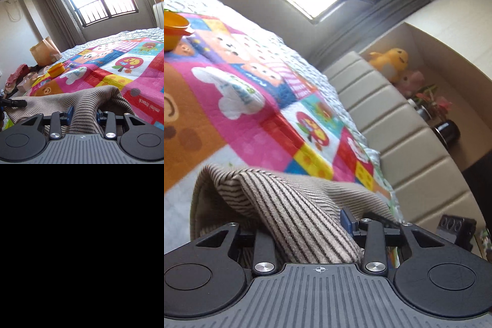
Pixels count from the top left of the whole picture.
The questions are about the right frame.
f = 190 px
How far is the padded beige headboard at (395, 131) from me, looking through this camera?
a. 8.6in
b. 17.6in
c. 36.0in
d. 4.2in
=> c
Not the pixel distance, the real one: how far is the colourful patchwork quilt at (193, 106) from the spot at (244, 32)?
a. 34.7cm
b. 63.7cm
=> b
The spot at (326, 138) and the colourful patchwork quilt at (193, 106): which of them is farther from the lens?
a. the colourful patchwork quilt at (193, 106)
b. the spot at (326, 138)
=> b
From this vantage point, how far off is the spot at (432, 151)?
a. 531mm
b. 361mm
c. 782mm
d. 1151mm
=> c
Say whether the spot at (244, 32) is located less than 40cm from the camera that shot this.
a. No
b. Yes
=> a
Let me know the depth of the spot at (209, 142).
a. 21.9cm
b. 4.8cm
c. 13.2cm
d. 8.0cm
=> a
